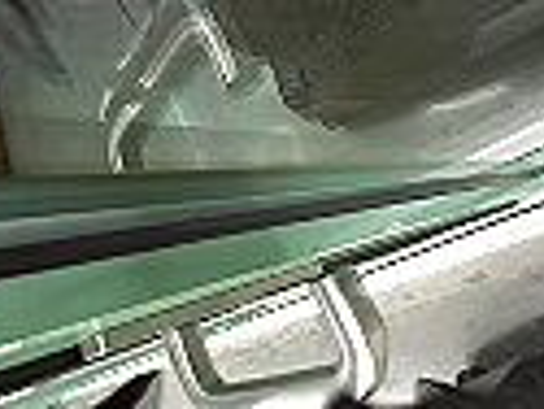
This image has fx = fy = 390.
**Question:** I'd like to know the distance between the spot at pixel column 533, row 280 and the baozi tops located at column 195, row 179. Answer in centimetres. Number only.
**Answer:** not in frame

**Question:** Give a pixel on any looped door handle, and its distance along the optical axis in centimetres.
**Answer:** column 363, row 332, 15.2 cm

